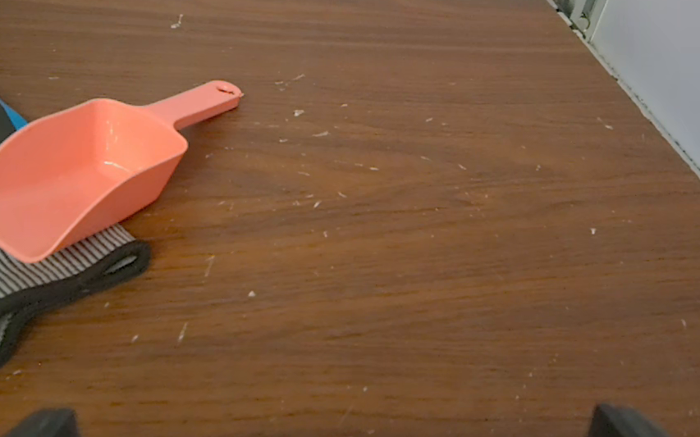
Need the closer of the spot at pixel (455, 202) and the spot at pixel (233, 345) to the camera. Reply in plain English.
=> The spot at pixel (233, 345) is closer to the camera.
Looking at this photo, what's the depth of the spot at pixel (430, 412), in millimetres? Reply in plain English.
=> 219 mm from the camera.
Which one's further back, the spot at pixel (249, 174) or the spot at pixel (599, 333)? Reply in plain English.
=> The spot at pixel (249, 174) lies farther out.
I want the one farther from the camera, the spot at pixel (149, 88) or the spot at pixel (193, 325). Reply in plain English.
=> Farther: the spot at pixel (149, 88)
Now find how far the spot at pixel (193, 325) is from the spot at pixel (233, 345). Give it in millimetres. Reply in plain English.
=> approx 19 mm
